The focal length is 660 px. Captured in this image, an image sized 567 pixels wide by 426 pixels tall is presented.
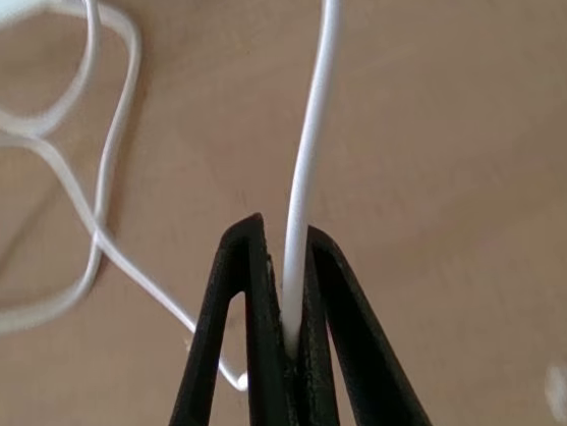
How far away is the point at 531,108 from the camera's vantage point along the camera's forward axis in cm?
20.5

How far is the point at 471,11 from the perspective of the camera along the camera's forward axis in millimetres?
214

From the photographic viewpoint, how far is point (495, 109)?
0.680ft

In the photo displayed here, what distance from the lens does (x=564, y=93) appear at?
0.671 ft
